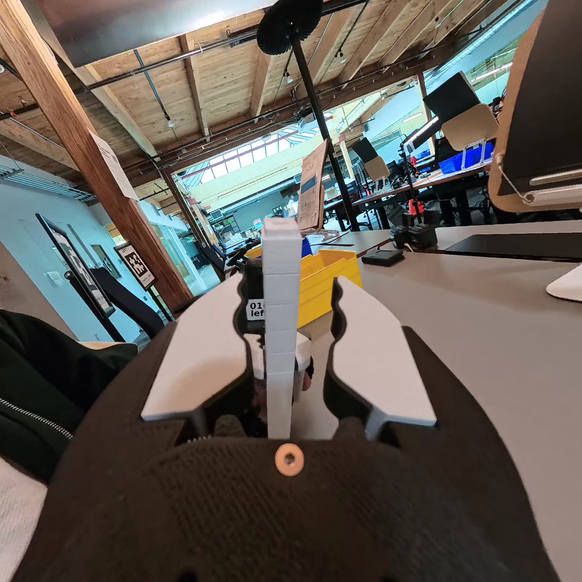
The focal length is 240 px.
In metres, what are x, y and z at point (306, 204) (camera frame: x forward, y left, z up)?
(1.405, -0.088, 0.498)

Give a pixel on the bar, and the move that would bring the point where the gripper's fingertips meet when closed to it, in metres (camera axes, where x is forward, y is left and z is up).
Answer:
(280, 283), offset (-0.016, 0.005, -0.003)

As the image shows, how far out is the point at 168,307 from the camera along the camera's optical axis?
6.119 feet

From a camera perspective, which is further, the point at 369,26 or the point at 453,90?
the point at 369,26

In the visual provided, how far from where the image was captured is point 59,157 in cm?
387.4

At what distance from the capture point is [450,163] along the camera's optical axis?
1.92m

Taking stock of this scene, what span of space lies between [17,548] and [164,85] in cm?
520.1

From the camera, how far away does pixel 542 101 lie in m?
0.28

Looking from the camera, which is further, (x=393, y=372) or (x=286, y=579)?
(x=393, y=372)

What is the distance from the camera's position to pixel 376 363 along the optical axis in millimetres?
77

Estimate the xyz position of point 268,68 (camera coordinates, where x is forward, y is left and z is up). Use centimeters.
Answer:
(400.8, 37.6, 366.0)

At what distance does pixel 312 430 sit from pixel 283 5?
1.93 metres

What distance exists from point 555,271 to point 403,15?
21.313 feet

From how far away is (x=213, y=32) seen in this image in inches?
121.85

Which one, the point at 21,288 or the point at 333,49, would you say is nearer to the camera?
the point at 21,288

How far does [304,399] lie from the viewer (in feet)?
1.13

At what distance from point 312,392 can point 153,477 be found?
328 millimetres

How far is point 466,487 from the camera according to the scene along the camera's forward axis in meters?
0.05
